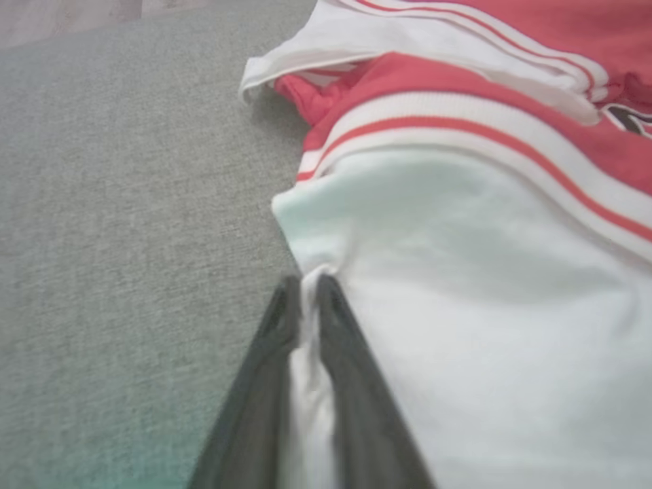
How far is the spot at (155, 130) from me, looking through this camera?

14.2cm.

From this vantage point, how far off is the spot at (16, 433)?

7.8cm.

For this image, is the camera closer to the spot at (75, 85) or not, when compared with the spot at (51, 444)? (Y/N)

N.

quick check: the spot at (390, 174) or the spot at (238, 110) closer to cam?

The spot at (390, 174).

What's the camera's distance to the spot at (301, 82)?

12.6cm.

